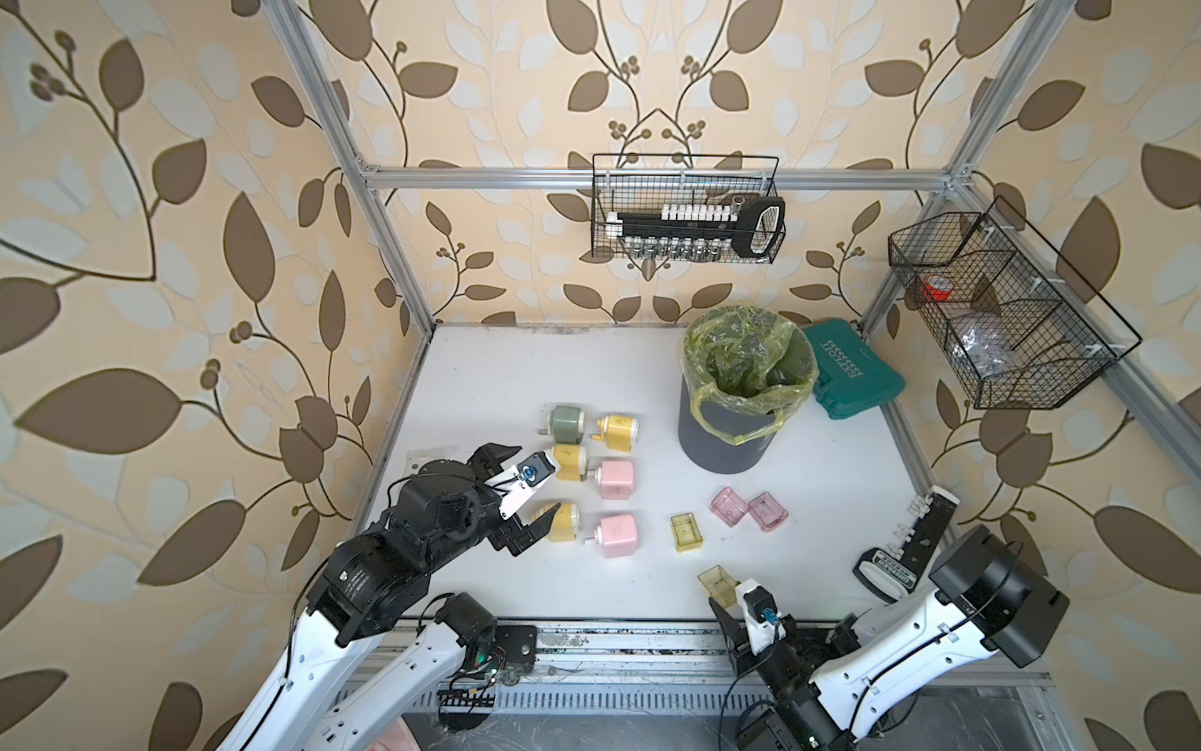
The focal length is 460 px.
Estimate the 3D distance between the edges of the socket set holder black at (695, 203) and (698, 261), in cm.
11.3
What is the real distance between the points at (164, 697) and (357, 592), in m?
0.398
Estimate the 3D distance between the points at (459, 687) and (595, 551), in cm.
29.8
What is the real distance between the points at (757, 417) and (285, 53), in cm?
98.0
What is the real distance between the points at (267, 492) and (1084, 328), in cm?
123.1
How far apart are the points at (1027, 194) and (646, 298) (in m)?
0.755
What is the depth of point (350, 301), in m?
0.926
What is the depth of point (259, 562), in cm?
70.9
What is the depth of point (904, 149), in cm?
90.2
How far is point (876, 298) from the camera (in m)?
1.172
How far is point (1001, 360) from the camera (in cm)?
72.2
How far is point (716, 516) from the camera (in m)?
0.897
